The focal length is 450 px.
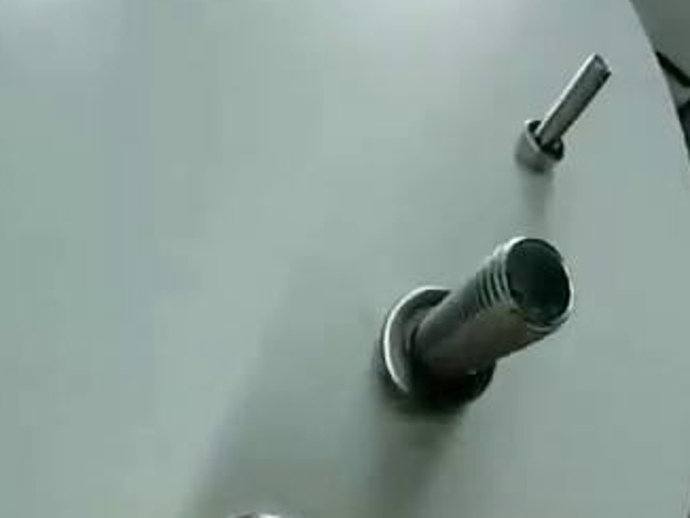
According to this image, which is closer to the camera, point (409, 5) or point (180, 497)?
point (180, 497)

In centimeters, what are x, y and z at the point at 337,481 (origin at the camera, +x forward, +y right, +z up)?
(12.2, 0.0, -6.5)

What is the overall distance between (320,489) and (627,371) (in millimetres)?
132

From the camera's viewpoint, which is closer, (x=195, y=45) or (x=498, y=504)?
(x=498, y=504)

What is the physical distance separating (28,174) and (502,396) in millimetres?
200

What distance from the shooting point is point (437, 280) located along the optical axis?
15.4 cm

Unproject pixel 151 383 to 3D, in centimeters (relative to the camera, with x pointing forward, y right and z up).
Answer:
(12.5, -5.9, -3.7)

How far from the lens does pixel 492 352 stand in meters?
0.10

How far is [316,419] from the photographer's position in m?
0.13

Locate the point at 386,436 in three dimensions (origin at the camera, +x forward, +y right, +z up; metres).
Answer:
(0.129, 0.014, -0.053)

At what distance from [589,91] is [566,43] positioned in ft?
0.47

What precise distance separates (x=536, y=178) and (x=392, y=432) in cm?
12.5

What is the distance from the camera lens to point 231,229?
150 mm

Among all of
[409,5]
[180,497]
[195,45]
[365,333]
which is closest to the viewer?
[180,497]

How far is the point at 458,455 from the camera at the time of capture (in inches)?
5.13

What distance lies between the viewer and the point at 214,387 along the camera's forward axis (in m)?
0.13

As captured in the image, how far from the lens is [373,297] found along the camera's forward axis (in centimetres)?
14.7

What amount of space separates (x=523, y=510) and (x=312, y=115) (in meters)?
0.17

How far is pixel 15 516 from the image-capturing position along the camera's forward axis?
98 mm

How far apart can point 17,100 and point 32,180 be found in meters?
0.06

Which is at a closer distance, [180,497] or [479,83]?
[180,497]

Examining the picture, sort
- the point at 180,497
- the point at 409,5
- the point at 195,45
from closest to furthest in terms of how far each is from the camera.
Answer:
the point at 180,497
the point at 195,45
the point at 409,5

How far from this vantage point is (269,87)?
180 millimetres
